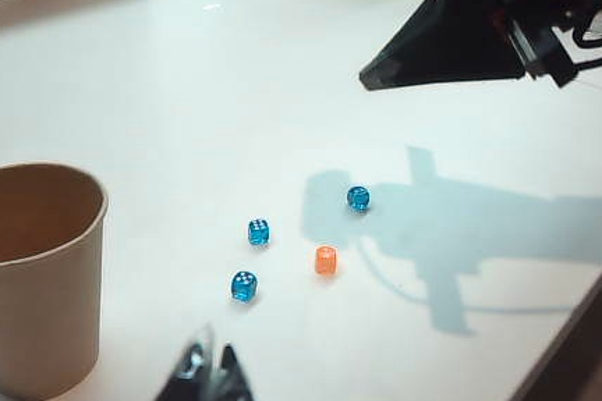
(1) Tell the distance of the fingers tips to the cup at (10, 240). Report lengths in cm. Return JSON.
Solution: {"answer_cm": 24.7}
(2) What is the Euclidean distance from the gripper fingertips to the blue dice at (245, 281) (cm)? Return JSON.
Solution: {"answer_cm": 26.8}
